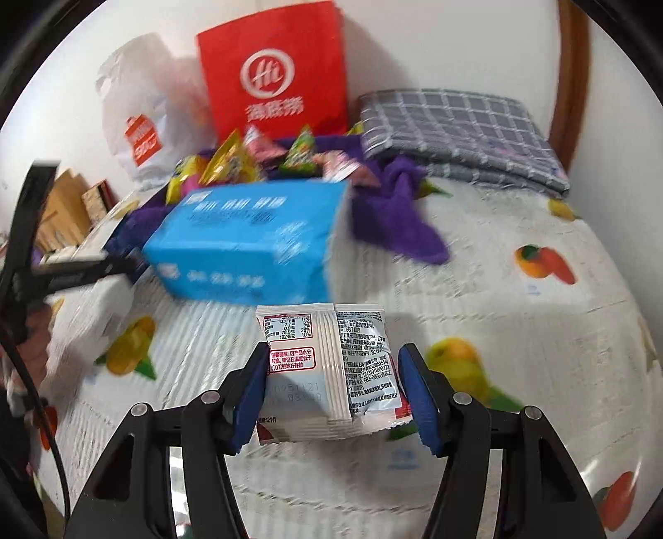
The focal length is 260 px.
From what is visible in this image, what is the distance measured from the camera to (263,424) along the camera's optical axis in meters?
0.092

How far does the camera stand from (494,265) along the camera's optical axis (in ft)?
0.628

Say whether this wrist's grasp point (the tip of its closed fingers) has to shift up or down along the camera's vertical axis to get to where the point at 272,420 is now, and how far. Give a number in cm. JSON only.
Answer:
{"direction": "down", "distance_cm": 2.1}

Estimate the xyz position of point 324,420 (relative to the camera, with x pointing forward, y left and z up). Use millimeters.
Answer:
(94, 5, -57)

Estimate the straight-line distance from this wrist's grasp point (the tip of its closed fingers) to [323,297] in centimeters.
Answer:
4.1

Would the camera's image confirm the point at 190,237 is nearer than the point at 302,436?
No

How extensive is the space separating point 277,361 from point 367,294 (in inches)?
3.80

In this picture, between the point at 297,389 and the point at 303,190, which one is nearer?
the point at 297,389

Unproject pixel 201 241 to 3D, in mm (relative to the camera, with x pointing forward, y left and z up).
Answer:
(148, 88, 26)

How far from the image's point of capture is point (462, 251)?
0.206 meters

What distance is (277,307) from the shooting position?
0.124m

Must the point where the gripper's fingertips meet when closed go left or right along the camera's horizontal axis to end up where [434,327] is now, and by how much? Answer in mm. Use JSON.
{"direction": "right", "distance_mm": 63}

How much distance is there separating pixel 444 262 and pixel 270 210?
140 mm

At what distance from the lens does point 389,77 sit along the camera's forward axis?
354mm

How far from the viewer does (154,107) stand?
0.275 metres

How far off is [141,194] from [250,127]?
287 mm

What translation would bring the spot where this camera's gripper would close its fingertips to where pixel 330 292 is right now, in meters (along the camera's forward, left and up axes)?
(0.030, 0.005, 0.030)

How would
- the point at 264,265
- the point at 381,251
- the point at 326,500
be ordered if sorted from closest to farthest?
the point at 326,500 → the point at 264,265 → the point at 381,251

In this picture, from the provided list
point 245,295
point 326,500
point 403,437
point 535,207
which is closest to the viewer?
point 326,500

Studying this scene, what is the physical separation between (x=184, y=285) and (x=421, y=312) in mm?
180

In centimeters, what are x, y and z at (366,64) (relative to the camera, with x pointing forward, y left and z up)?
(33.9, -5.5, 39.9)

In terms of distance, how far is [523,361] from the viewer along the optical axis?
13.1cm

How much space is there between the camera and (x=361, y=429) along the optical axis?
0.308 feet

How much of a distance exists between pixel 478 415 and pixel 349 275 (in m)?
0.146

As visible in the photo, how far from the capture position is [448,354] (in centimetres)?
14.4

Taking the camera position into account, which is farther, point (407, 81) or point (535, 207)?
point (407, 81)

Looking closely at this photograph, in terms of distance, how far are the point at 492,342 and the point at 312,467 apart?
0.443ft
